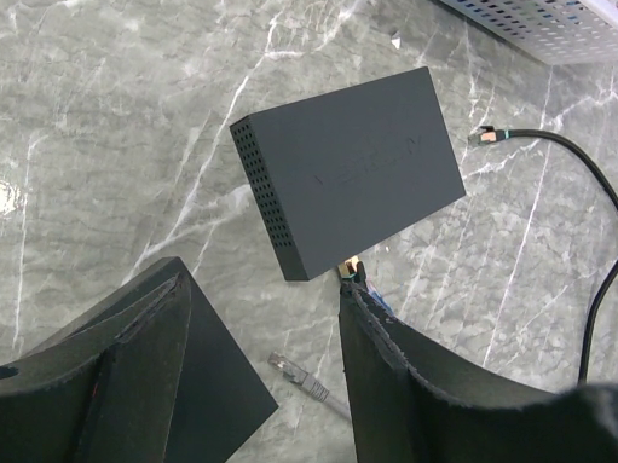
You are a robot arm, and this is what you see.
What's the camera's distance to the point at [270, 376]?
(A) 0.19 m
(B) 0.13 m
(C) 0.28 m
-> C
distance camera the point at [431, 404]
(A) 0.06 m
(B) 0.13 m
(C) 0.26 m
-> A
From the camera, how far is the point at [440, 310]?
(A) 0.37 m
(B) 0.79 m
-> A
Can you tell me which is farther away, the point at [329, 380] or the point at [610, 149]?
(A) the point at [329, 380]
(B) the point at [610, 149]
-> B
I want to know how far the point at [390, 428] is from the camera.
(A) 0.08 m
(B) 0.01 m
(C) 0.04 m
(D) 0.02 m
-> A
